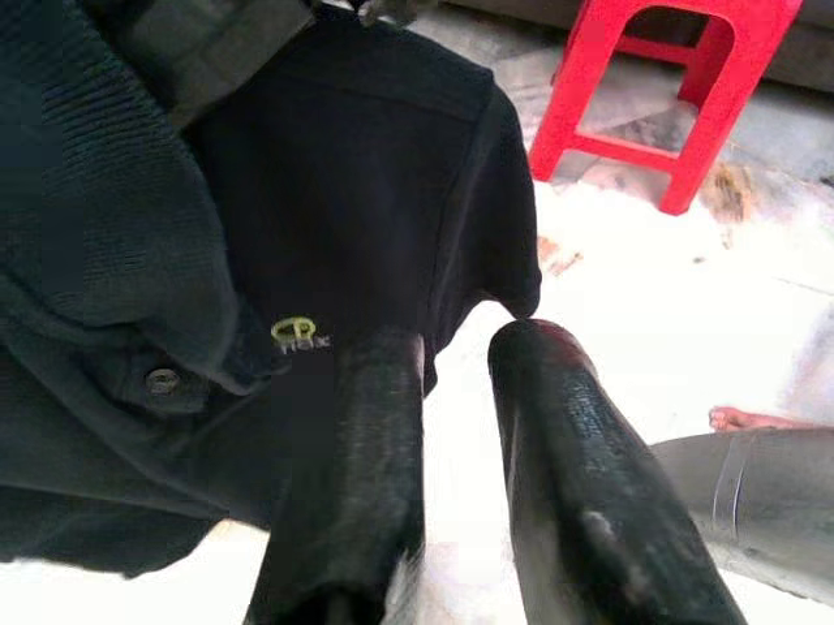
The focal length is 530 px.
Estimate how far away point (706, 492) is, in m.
0.320
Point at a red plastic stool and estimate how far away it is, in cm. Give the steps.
Location: (727, 61)
Opposite edges: (566, 55), (739, 113)
Size in pixels = √((739 − 566)² + (113 − 55)²) = 182 px
Physical size ≈ 28.5 cm
Distance = focal length × physical size ÷ size in pixels = 530 × 28.5 ÷ 182 = 83.0 cm
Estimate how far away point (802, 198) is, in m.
1.037
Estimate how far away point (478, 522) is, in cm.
75.5
